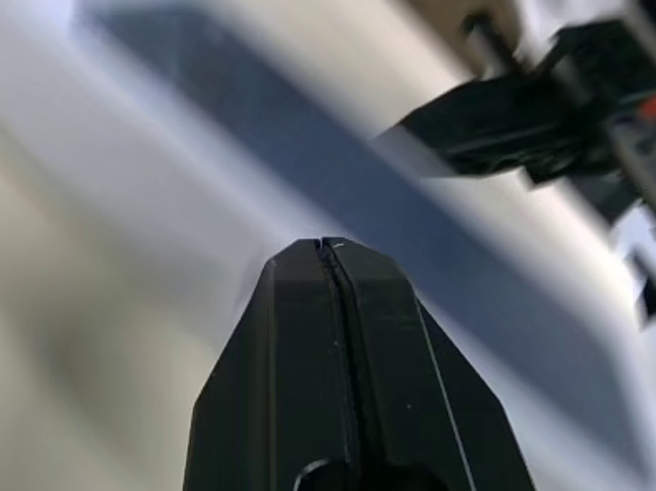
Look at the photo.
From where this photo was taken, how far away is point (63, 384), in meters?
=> 0.106
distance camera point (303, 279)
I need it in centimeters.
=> 7.8
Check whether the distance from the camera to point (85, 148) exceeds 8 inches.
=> no
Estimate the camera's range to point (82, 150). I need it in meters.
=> 0.125
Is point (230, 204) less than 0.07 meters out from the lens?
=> no
